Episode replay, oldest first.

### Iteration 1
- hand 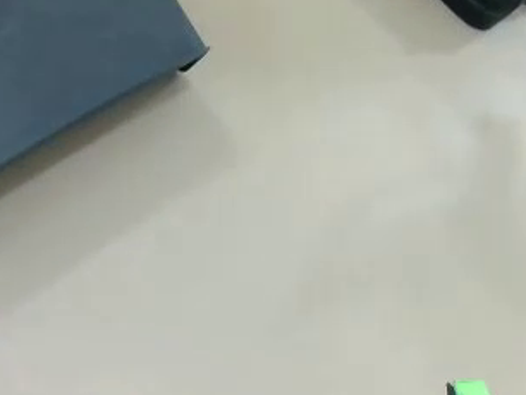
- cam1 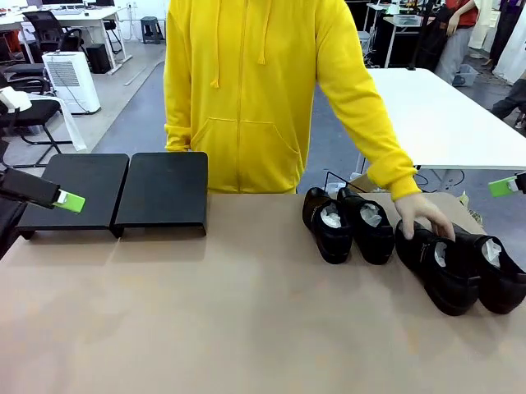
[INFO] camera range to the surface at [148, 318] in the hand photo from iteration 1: 0.412 m.

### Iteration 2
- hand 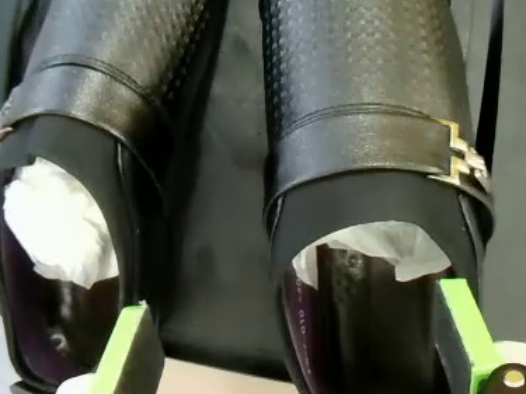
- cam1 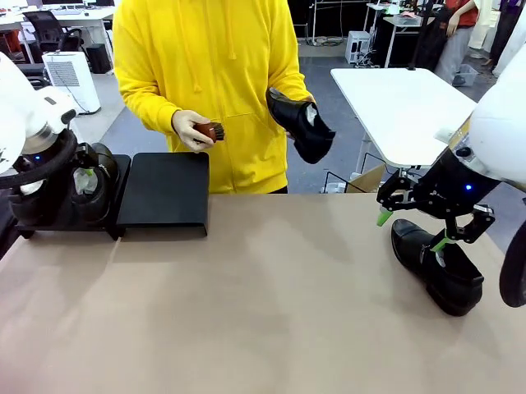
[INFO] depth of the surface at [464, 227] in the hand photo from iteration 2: 0.160 m.
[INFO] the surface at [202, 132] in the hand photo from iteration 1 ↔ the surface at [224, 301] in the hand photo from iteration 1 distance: 0.130 m.
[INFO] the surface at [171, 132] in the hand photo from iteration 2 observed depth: 0.203 m.
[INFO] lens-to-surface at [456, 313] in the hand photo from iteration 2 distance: 0.115 m.
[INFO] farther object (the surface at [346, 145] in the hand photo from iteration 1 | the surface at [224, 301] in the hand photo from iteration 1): The surface at [346, 145] in the hand photo from iteration 1.
